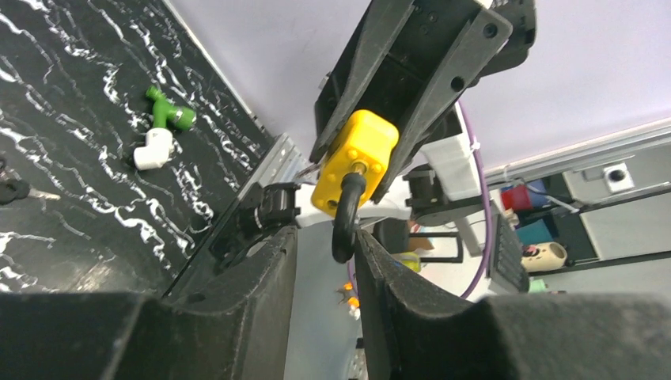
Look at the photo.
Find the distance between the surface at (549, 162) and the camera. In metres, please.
Approx. 0.71 m
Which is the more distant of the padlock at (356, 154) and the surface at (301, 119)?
The surface at (301, 119)
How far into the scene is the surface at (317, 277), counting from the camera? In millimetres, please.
Approx. 838 mm
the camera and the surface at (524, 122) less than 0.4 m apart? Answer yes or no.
No
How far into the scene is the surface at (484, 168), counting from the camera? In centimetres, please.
Approx. 80 cm
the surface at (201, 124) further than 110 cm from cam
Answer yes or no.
No
